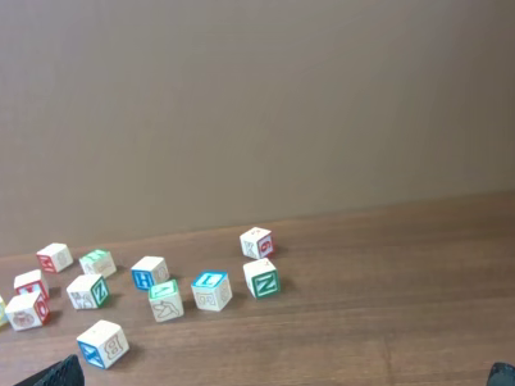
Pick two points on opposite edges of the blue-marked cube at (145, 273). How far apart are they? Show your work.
Real size ≈ 3.9 cm
Edges: (134, 277), (165, 267)
Apparent size = √((165 - 134)² + (277 - 267)²) = 33 px
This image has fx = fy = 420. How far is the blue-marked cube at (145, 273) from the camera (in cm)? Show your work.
Distance = focal length × real size / apparent size = 420 × 3.9 / 33 = 49.6 cm
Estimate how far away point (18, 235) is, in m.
0.659
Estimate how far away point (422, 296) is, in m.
0.415
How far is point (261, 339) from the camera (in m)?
0.393
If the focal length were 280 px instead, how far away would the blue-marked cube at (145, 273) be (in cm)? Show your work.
Distance = focal length × real size / apparent size = 280 × 3.9 / 33 = 33.1 cm
